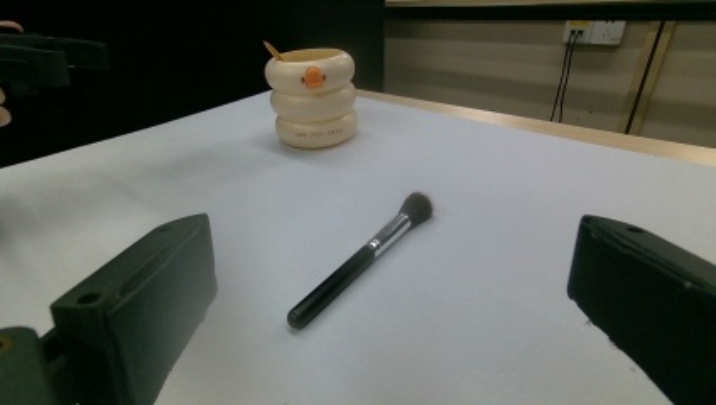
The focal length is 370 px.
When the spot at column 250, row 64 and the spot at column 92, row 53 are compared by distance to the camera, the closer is the spot at column 92, row 53.
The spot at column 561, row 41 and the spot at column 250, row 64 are 1078 millimeters apart.
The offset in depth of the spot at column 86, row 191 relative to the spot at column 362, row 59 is -993 millimeters.
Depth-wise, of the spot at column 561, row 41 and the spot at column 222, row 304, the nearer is the spot at column 222, row 304.
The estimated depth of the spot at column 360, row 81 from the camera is 1408 millimeters.
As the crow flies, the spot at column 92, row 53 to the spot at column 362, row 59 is 1142 millimeters.
